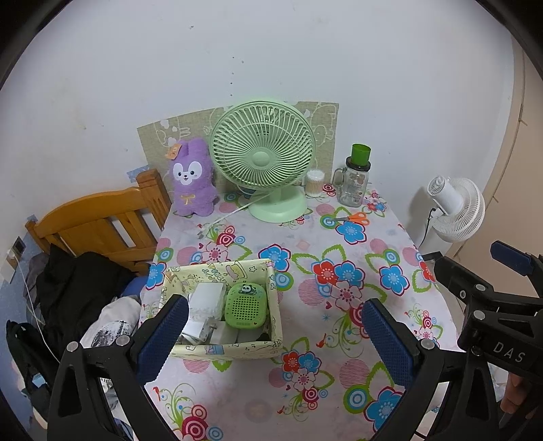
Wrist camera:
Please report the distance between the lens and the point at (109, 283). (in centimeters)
67.1 cm
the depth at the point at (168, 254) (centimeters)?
50.3 cm
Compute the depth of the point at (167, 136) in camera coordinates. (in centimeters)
50.3 cm
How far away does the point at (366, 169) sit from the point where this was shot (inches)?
19.9 in
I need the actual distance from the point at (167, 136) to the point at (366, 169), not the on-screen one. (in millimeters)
575 mm
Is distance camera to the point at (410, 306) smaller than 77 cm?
Yes
